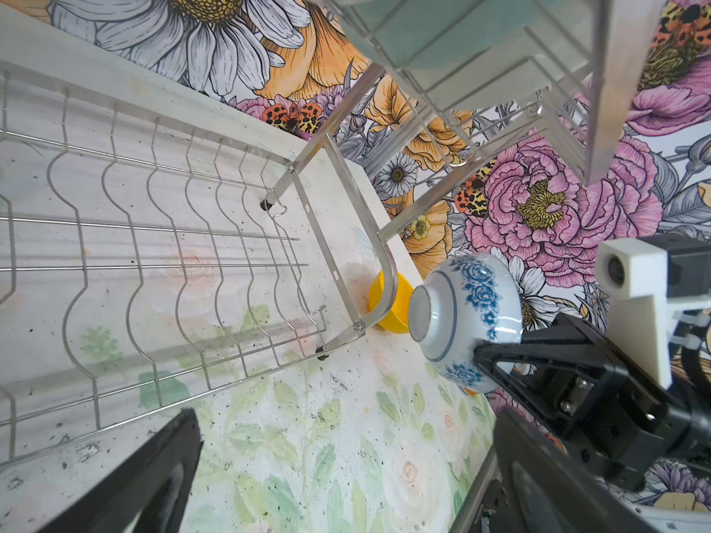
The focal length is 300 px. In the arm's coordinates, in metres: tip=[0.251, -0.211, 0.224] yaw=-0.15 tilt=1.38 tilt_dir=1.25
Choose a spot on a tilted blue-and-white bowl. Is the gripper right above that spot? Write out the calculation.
Tilted blue-and-white bowl: at (464, 318)
Going straight down, the gripper lands at: (130, 531)
Error right in the image: about 0.127 m
Error up in the image: about 0.108 m
Image right, in the arm's axes = (cos(yaw), sin(yaw)) = (cos(-0.15), sin(-0.15)) = (0.989, -0.149)
Image up, in the arm's axes = (-sin(yaw), cos(yaw)) = (0.149, 0.989)
Move = error right * image right + error up * image up = 0.127 * (0.989, -0.149) + 0.108 * (0.149, 0.989) = (0.142, 0.088) m
New position = tip + move = (0.251, -0.211) + (0.142, 0.088) = (0.393, -0.123) m
Length of the move = sqrt(0.142^2 + 0.088^2) = 0.167 m
Lined up (within 0.02 m)? 0.167 >= 0.02, so no
